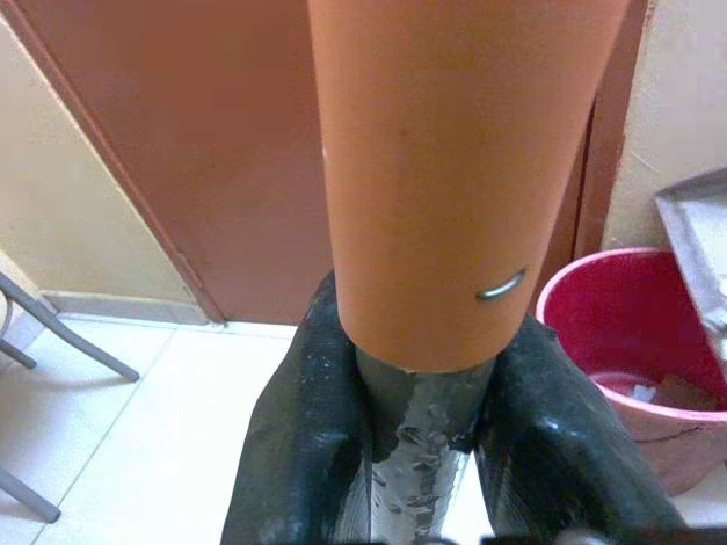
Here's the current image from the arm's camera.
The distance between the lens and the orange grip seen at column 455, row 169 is 5.2 cm.
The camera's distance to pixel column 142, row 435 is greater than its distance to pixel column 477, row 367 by 88.7 cm.
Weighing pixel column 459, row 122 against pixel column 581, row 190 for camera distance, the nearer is pixel column 459, row 122.
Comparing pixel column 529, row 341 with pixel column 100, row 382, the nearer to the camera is pixel column 529, row 341.
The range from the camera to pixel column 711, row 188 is 59.9 cm.
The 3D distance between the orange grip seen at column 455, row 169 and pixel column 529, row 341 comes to 3.0 cm.
